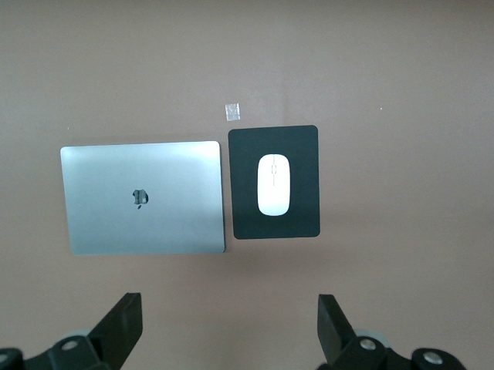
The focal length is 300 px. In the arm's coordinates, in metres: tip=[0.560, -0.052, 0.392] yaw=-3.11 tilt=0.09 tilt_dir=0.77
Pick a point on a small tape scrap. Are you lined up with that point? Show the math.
Small tape scrap: pixel (233, 112)
Going straight down, the gripper lands at: (257, 190)
Gap right in the picture ≈ -0.044 m
Gap up in the picture ≈ 0.141 m
Picture right, in the arm's axes = (cos(yaw), sin(yaw)) = (cos(-3.11), sin(-3.11)) = (-1.000, -0.032)
Picture up, in the arm's axes = (-sin(yaw), cos(yaw)) = (0.032, -1.000)
Move = gap right × picture right + gap up × picture up = -0.044 × (-1.000, -0.032) + 0.141 × (0.032, -1.000) = (0.049, -0.140) m
New position = tip + move = (0.560, -0.052) + (0.049, -0.140) = (0.609, -0.192) m
Distance to move = √(0.049² + (-0.140)²) = 0.148 m
Lined up (within 0.02 m)? 0.148 ≥ 0.02, so no
